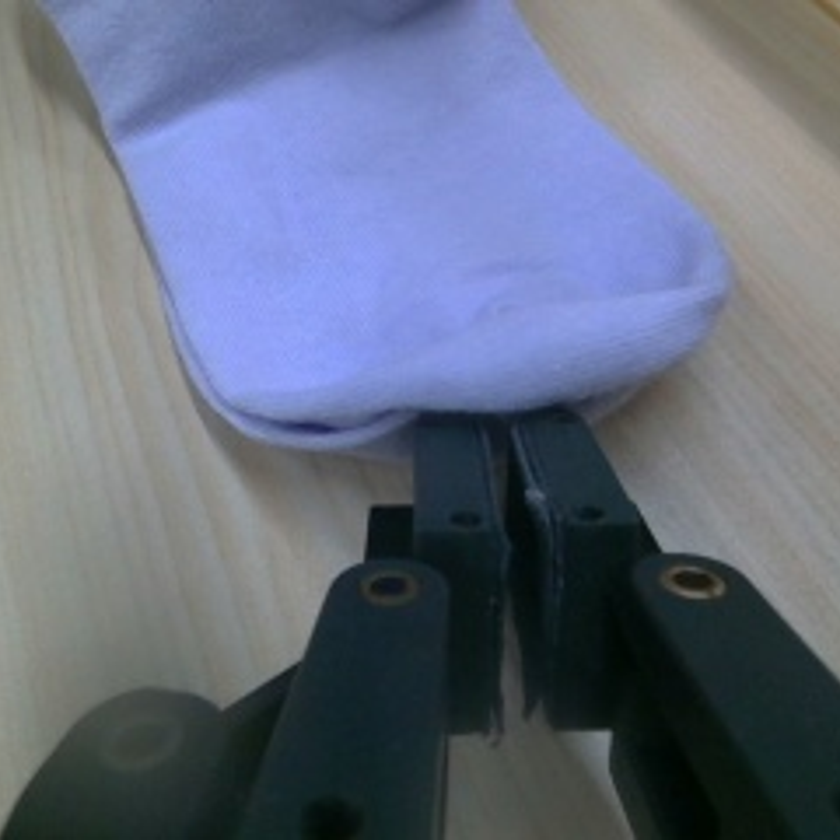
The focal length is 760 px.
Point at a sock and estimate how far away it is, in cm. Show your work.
Pixel: (428, 253)
Endpoints: (145, 224), (708, 224)
Span in the image = 708 − 145 = 563 px
Real span ≈ 9.3 cm
Depth = focal length × real span ÷ span in the image = 760 × 9.3 ÷ 563 = 12.6 cm
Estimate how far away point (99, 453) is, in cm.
12.2
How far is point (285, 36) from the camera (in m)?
0.142
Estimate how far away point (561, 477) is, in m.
0.079
